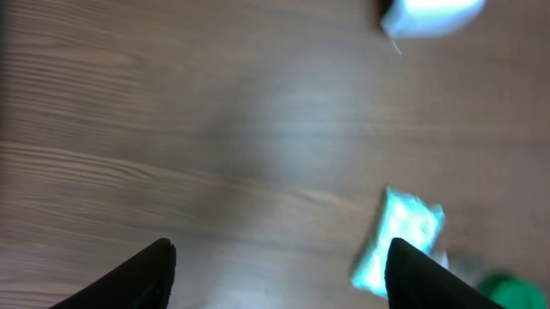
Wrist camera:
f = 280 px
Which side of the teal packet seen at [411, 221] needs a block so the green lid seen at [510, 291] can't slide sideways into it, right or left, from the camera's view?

Right

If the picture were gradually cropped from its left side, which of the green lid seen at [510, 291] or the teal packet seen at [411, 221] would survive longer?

The green lid

